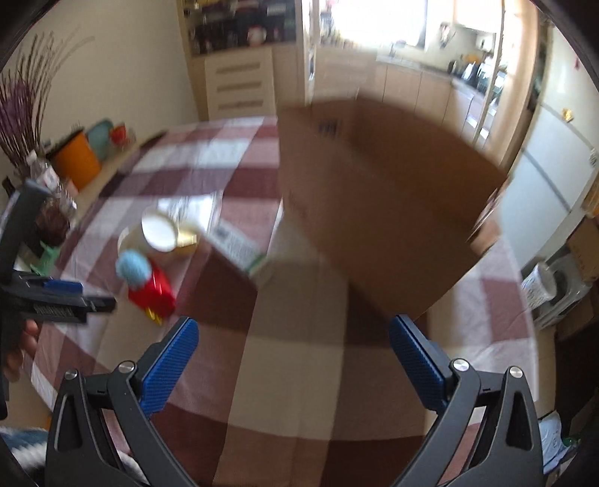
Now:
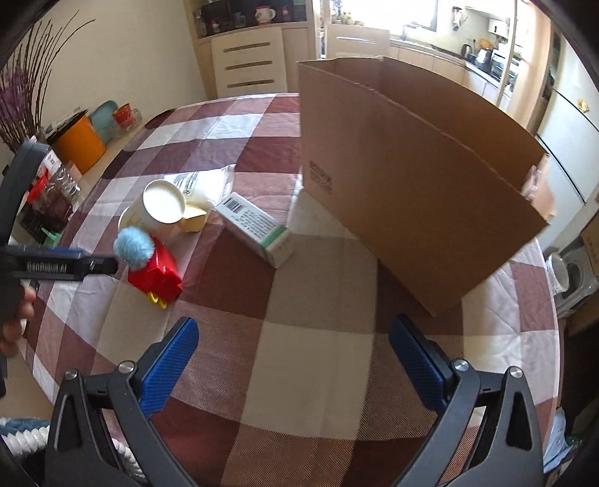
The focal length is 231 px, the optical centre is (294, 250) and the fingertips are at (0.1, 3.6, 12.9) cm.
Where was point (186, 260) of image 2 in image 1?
[179, 281]
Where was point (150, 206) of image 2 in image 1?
[148, 236]
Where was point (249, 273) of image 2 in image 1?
[234, 294]
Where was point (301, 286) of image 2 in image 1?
[279, 305]
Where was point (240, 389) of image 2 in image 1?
[227, 394]
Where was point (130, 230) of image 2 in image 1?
[130, 254]
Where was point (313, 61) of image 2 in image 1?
[292, 107]
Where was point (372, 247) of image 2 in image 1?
[342, 270]
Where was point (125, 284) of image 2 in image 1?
[124, 300]
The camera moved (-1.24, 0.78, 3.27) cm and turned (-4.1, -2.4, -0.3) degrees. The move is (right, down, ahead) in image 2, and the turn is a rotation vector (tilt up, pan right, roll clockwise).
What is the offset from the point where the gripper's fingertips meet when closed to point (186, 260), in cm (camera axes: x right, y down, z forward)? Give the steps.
In image 1: (179, 281)
Lens distortion: small
Corrected for the turn = (179, 281) rotated by (4.1, 2.4, 0.3) degrees = (191, 263)
Parallax in x = 191 - 186 = 5 px, too small to triangulate
Estimated depth: about 25.3 cm
Right of the camera: about -12.8 cm
Down from the camera: about 1.2 cm
Offset = (right, down, depth) - fingertips = (-12.8, 1.2, 25.3) - (0.1, 3.6, 12.9) = (-12.9, -2.4, 12.4) cm
Is that point where the fingertips would close? no
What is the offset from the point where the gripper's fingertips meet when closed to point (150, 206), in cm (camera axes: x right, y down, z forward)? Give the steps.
In image 1: (148, 236)
Lens distortion: too large to triangulate
Estimated depth: about 19.3 cm
Right of the camera: about -14.2 cm
Down from the camera: about -4.3 cm
Offset = (right, down, depth) - fingertips = (-14.2, -4.3, 19.3) - (0.1, 3.6, 12.9) = (-14.3, -7.9, 6.4) cm
Is that point where the fingertips would close? no
